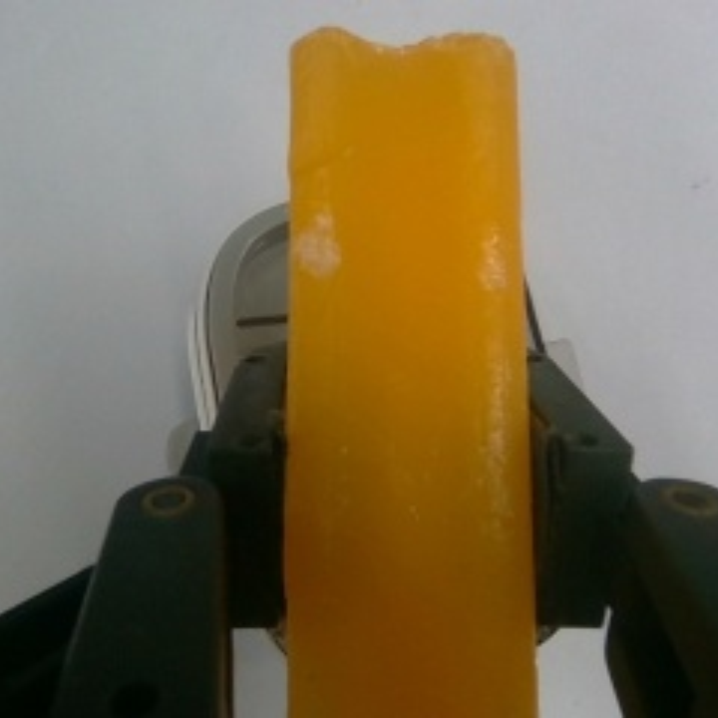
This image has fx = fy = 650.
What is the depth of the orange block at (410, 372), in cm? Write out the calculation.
Physical size ~ 2.9 cm
Edges: (288, 372), (528, 372)
Apparent size = 528 - 288 = 240 px
Depth = focal length * physical size / apparent size = 650 * 2.9 / 240 = 7.9 cm
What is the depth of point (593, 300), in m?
0.23
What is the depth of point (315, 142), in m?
0.08
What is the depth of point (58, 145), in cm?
22.2
